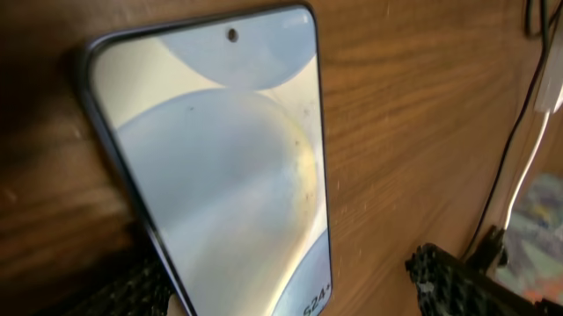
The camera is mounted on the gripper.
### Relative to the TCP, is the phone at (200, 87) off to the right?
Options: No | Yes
No

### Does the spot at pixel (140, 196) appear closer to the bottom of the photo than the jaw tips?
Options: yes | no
no

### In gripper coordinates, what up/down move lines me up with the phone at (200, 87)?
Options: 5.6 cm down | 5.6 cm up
5.6 cm up

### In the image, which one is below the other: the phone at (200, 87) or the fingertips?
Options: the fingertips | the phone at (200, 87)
the fingertips

